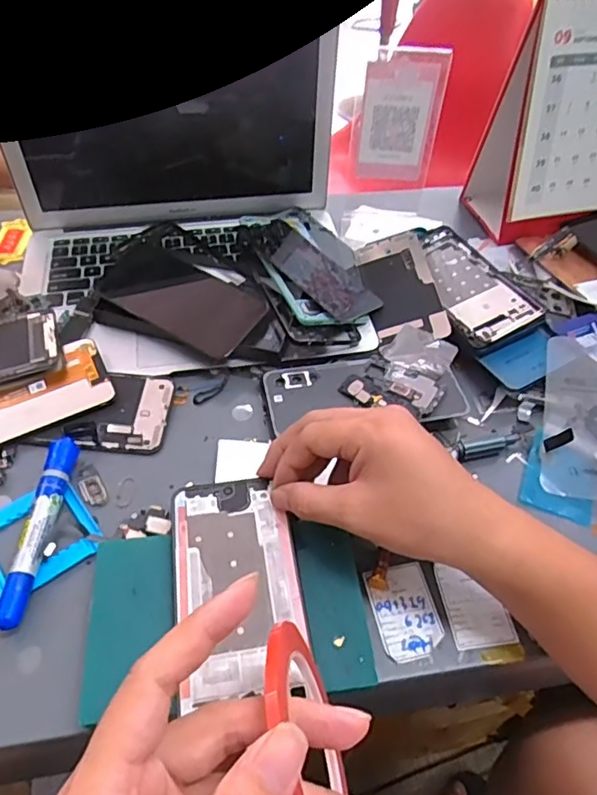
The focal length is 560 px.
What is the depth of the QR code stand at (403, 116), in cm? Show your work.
Edges: (412, 47), (388, 182)
True size ~ 13.2 cm
Size in the image = sqrt((412 - 388)**2 + (182 - 47)**2) = 137 px
Depth = focal length * true size / size in the image = 560 * 13.2 / 137 = 54.0 cm
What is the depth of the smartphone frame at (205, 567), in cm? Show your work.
Edges: (235, 481), (245, 696)
True size ~ 13.5 cm
Size in the image = sqrt((245 - 235)**2 + (696 - 481)**2) = 215 px
Depth = focal length * true size / size in the image = 560 * 13.5 / 215 = 35.2 cm
